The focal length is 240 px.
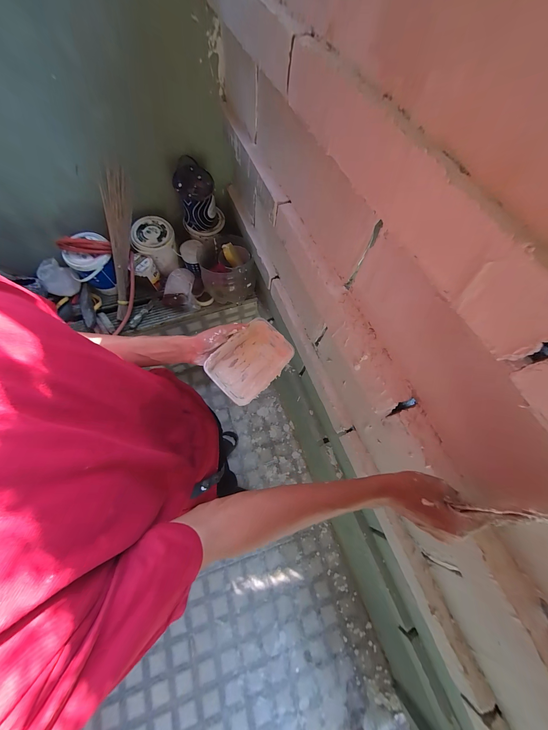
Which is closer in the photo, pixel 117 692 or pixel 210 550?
pixel 210 550

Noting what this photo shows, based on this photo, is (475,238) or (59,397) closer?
(59,397)

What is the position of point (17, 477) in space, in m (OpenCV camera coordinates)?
(-0.164, 0.072, 0.151)

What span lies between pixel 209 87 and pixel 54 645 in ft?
4.226

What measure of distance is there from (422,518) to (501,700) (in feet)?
1.857

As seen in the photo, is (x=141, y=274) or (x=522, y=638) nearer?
(x=522, y=638)

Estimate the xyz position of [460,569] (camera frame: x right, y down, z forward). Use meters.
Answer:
(0.368, 0.405, 0.466)

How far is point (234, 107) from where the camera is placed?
31.96 inches

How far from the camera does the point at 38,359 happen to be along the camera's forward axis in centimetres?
20.0

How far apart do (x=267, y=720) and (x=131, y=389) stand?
1.628 meters

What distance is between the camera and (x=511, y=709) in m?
0.454

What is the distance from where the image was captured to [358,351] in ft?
1.682

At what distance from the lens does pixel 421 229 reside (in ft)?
0.961

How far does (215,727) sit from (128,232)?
2.087 m

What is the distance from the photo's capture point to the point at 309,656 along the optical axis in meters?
1.083

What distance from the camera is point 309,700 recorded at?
1035 millimetres

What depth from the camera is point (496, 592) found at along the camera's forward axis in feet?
1.149

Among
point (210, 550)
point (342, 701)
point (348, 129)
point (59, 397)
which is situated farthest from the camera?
point (342, 701)

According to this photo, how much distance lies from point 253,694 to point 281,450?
1.012m

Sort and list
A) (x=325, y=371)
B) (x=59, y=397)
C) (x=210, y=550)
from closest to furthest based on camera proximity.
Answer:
(x=59, y=397) < (x=210, y=550) < (x=325, y=371)

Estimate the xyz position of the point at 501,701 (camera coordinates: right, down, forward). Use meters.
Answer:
(0.456, 0.673, 0.471)

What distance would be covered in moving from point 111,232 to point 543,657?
1.508 meters

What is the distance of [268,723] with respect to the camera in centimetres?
98.7
